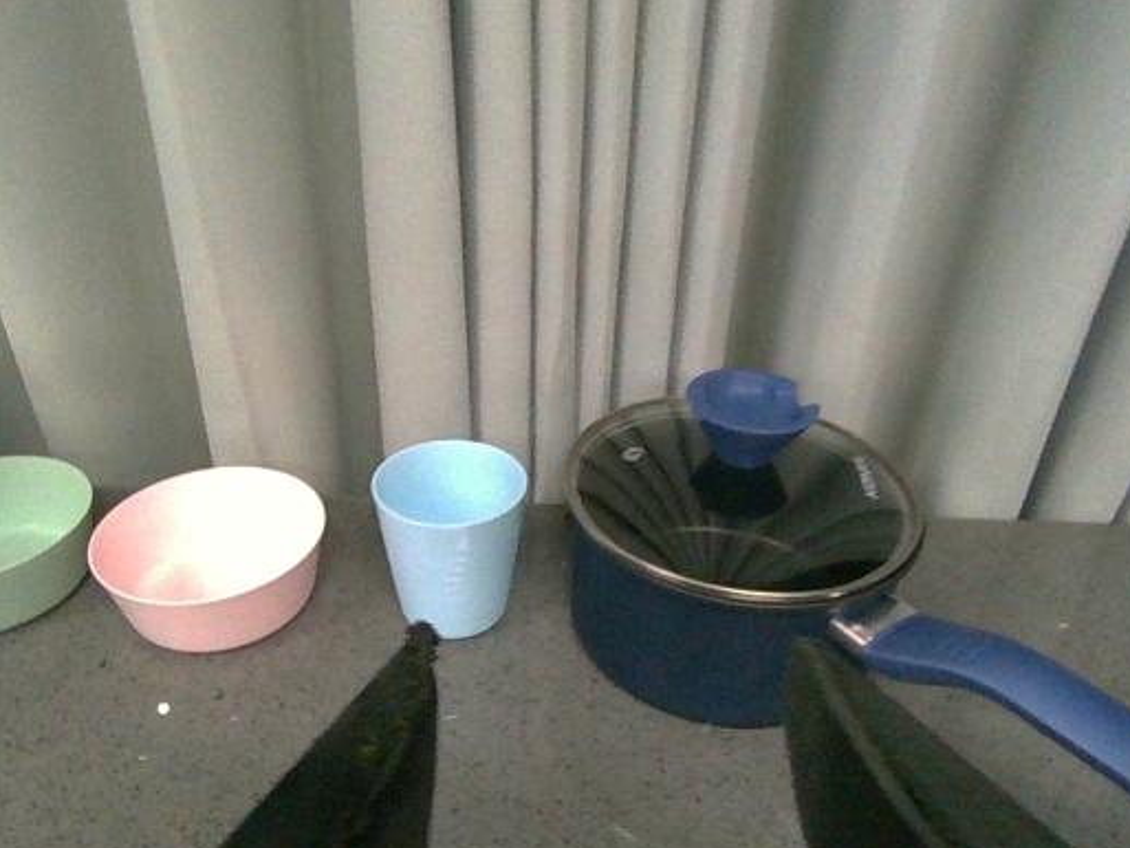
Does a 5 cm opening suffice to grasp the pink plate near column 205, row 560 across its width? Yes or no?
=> no
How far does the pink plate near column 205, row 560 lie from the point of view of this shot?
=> 50.4 cm
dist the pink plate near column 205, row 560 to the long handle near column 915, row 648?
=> 37.5 cm
